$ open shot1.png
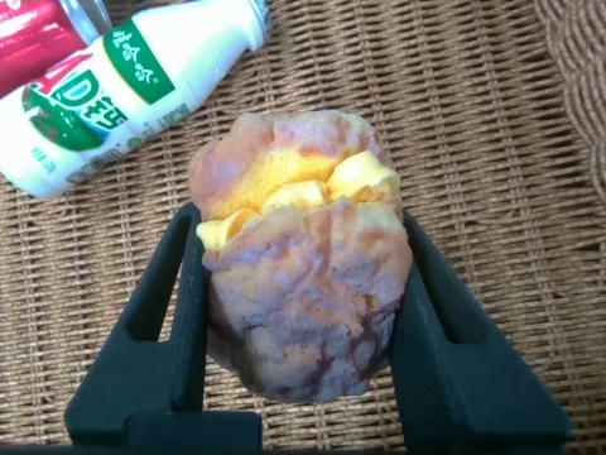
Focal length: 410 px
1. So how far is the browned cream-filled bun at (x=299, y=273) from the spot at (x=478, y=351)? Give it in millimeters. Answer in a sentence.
It comes to 41 mm.
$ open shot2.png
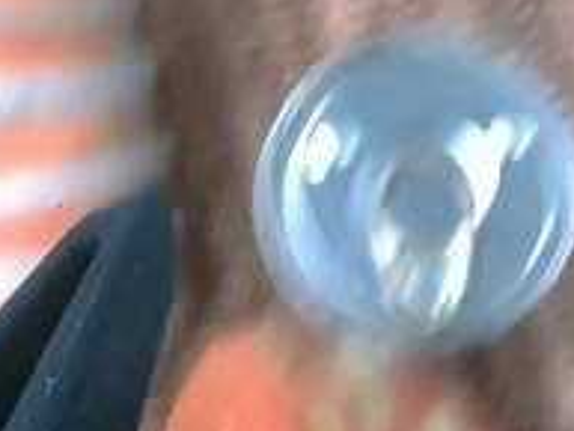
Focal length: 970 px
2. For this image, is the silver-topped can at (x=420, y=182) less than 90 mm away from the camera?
no
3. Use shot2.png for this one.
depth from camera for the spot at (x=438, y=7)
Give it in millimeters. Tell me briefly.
248 mm from the camera.
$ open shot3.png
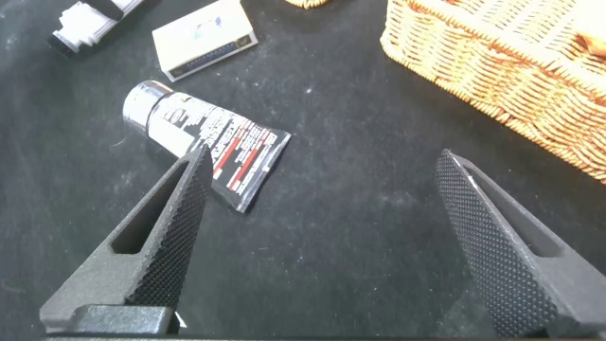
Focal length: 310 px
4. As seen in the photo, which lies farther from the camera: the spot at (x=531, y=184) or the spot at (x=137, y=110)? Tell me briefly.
The spot at (x=137, y=110), by depth.
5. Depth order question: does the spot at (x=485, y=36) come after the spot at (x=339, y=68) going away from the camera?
no
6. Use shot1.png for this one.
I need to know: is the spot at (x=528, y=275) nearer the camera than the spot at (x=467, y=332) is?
no
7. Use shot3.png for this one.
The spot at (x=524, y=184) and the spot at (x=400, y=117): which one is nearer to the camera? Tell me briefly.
Looks like the spot at (x=524, y=184).
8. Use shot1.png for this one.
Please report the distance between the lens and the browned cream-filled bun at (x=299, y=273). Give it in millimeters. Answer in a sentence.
I'd say 98 mm.
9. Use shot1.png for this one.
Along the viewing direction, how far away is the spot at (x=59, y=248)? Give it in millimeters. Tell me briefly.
Around 215 mm.
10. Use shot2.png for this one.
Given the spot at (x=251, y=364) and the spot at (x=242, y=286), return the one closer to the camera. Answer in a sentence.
That's the spot at (x=251, y=364).
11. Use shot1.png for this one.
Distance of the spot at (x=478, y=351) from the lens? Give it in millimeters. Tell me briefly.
About 89 mm from the camera.
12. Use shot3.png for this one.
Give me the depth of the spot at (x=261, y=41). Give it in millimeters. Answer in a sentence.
It's about 312 mm away.
